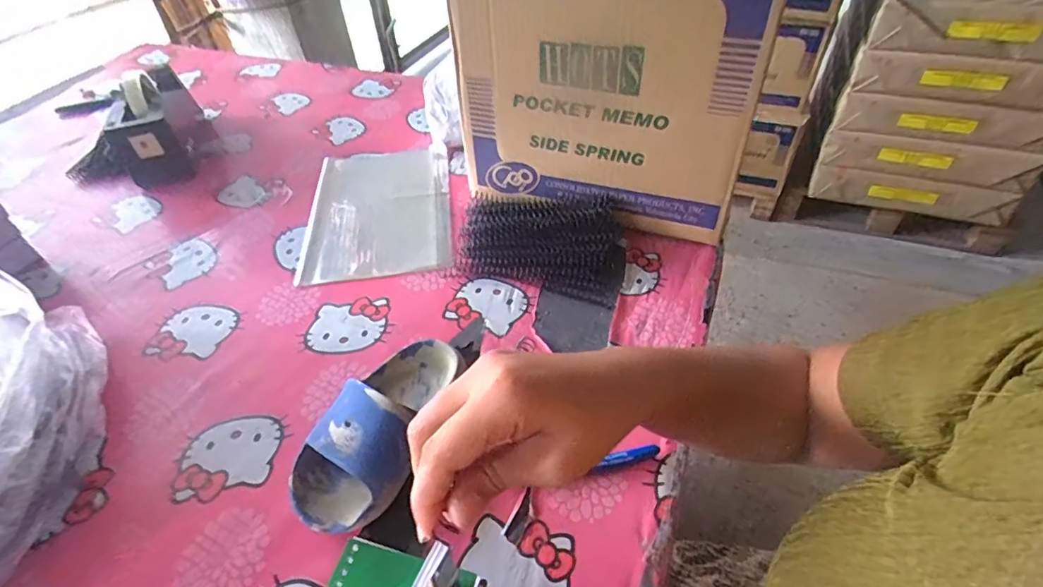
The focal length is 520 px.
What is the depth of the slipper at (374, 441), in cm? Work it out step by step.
Edges: (430, 339), (315, 531)
Physical size across the line of sight ≈ 18.1 cm
Size in pixels = sqrt((430 - 315)^2 + (531 - 339)^2) = 224 px
Distance from the camera = focal length * physical size / size in pixels = 520 * 18.1 / 224 = 42.0 cm
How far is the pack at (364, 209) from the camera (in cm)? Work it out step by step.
Edges: (297, 263), (453, 262)
Physical size across the line of sight ≈ 20.2 cm
Size in pixels = sqrt((453 - 297)^2 + (263 - 262)^2) = 156 px
Distance from the camera = focal length * physical size / size in pixels = 520 * 20.2 / 156 = 67.3 cm
